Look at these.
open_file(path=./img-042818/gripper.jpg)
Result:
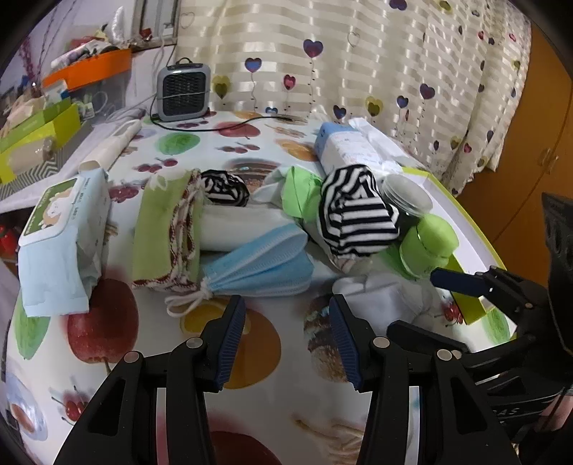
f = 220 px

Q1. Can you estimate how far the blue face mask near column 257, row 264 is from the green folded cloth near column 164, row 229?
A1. 7.4 cm

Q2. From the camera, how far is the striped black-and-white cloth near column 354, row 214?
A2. Depth: 16.5 cm.

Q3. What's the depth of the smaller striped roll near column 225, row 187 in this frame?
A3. The depth is 22.6 cm.

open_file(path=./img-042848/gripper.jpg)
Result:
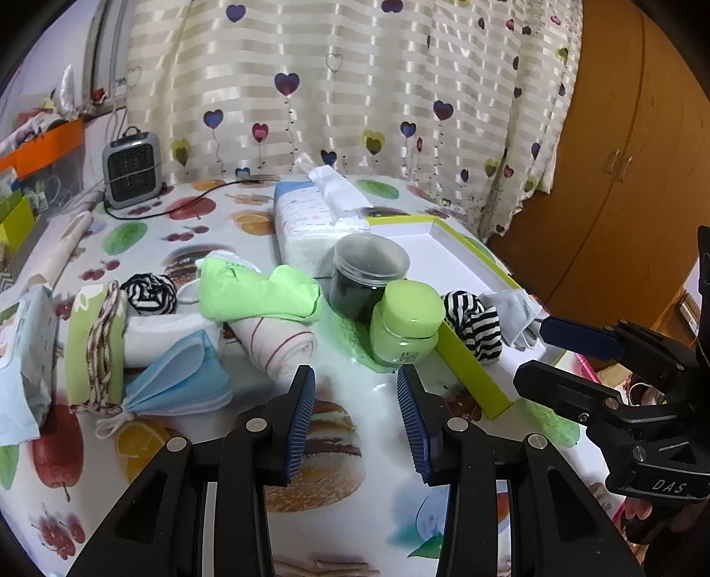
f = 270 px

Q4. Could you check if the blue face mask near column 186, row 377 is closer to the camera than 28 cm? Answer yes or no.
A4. yes

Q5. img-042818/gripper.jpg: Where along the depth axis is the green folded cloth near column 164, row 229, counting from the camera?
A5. Close to 14.5 cm.

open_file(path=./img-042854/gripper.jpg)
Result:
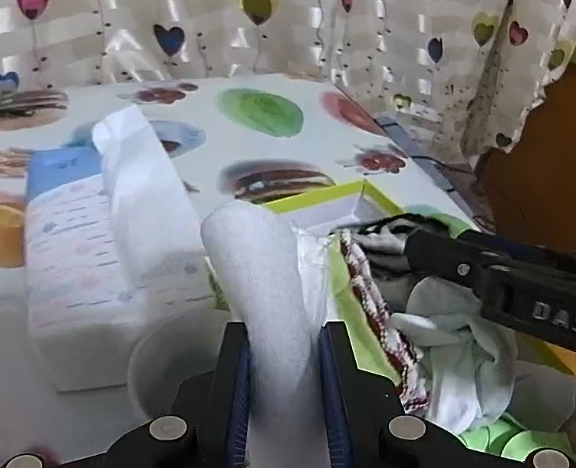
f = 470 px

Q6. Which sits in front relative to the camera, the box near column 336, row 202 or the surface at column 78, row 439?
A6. The surface at column 78, row 439.

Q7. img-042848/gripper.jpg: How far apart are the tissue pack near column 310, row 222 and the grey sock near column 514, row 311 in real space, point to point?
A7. Approximately 22.8 cm.

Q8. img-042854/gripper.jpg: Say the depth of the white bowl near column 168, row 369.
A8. The white bowl near column 168, row 369 sits about 19.4 cm away.

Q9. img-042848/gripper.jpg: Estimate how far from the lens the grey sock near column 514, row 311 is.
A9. Close to 25.4 cm.

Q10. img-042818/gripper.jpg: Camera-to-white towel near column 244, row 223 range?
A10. Somewhere near 20.0 cm.

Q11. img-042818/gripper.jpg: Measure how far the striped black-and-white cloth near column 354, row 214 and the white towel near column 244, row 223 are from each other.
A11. I'd say 9.8 cm.

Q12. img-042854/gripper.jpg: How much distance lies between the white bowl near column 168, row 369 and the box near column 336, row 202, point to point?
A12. roughly 19.3 cm

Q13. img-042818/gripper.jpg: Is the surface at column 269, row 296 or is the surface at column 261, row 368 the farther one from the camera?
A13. The surface at column 269, row 296 sits farther back.

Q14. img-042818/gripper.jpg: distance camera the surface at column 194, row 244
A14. It's 16.1 cm away.

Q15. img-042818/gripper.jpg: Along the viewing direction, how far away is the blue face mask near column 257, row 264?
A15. I'd estimate 15.8 cm.

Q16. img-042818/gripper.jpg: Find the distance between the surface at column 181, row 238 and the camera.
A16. The camera is 14.6 cm from the surface at column 181, row 238.

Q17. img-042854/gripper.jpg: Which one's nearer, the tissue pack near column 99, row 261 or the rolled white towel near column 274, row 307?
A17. I'd say the rolled white towel.

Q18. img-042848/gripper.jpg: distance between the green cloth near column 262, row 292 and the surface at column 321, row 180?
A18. 19.2 cm

